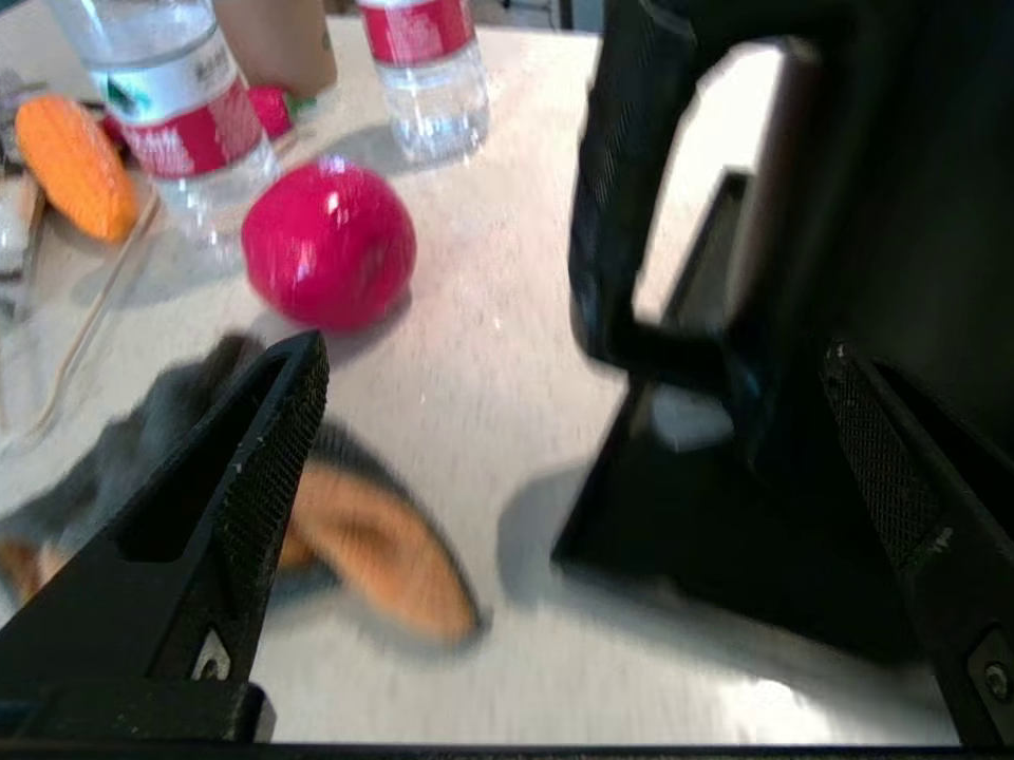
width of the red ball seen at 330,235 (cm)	7.6
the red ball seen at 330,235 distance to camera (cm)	30.4
